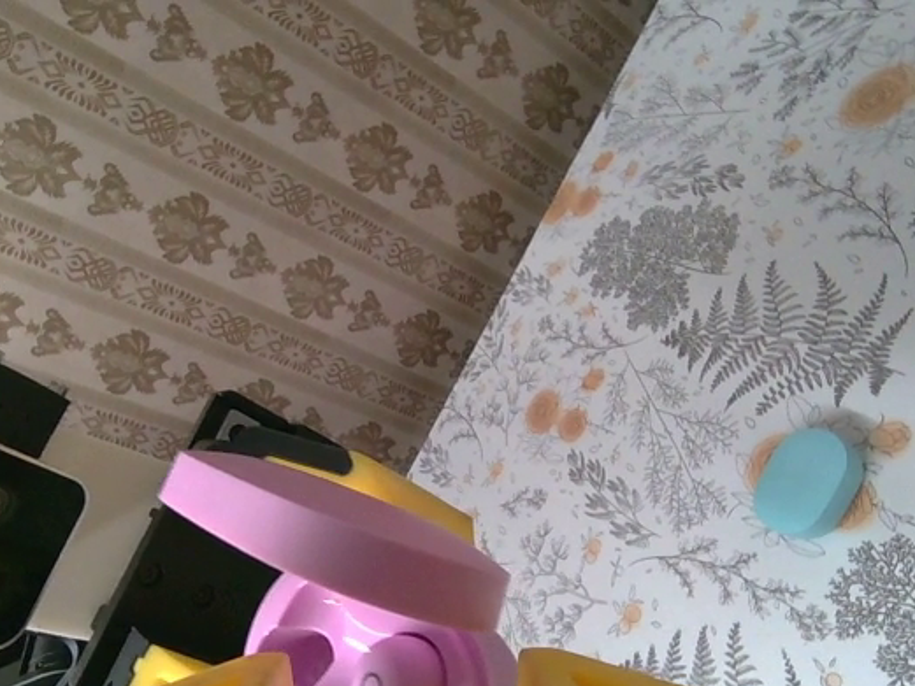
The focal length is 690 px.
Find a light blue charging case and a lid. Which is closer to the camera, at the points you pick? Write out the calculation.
Light blue charging case: at (810, 481), depth ≈ 35.2 cm
Lid: at (353, 544), depth ≈ 8.4 cm
Depths: 8.4 < 35.2
Answer: lid
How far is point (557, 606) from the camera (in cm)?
50.0
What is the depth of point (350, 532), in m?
0.084
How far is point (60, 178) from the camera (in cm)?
58.6
